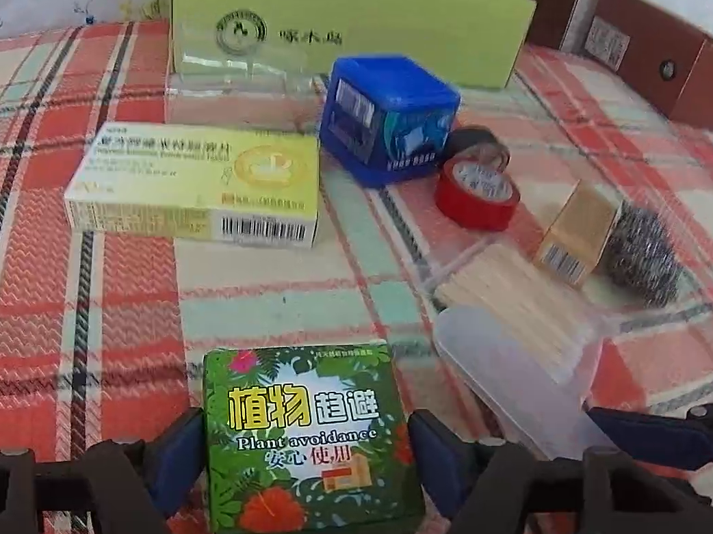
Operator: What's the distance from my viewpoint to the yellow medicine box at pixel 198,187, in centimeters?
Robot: 22.4
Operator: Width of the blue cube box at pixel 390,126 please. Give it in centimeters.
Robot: 7.0
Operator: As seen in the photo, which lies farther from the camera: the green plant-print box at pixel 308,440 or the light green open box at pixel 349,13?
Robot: light green open box
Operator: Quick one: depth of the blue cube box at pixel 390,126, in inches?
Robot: 9.4
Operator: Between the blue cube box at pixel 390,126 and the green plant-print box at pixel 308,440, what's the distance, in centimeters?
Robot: 16.7
